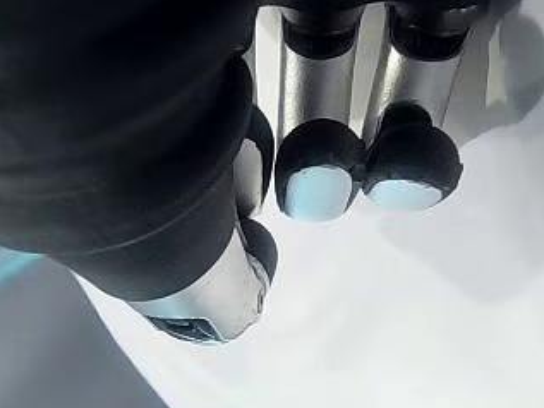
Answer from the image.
Work out whether the spot at (11, 103) or the spot at (342, 194) is the more distant one.

The spot at (342, 194).

How much is the distance from the spot at (24, 191) to the spot at (342, 194)? A rough figure will do.

3 inches.

Tell me how far into the scene the spot at (24, 191) sits, measured from the camera. A rough figure will do.

2 inches.

How far does the camera sit from the spot at (139, 273)? A rough figure will do.

3 inches.

the depth at the spot at (414, 16)? A rough figure will do.

4 inches.

